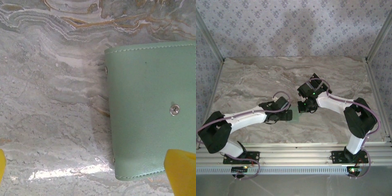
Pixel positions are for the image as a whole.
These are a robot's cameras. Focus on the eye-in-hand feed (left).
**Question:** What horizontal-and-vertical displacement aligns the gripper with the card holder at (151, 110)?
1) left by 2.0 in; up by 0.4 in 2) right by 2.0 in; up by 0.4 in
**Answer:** 2) right by 2.0 in; up by 0.4 in

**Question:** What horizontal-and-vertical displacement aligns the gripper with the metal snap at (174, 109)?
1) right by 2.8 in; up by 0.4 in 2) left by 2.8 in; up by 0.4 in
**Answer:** 1) right by 2.8 in; up by 0.4 in

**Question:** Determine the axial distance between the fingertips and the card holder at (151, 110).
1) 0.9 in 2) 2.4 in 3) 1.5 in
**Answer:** 3) 1.5 in

